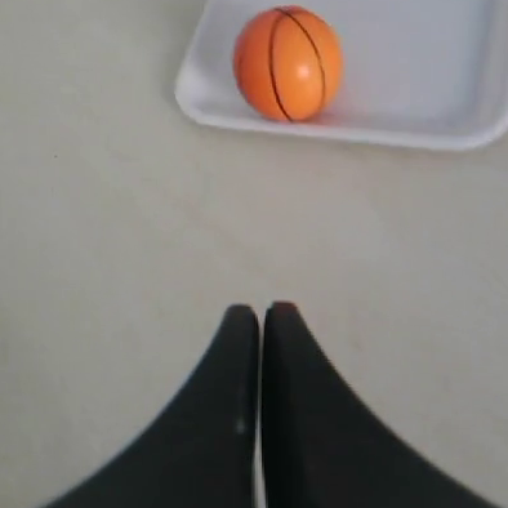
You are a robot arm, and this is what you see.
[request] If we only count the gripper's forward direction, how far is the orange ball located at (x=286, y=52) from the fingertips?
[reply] 8.8 inches
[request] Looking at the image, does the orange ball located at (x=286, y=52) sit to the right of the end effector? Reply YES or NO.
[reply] YES
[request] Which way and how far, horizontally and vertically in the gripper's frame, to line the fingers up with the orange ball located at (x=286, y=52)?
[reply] right: 0.6 inches / up: 0.8 inches
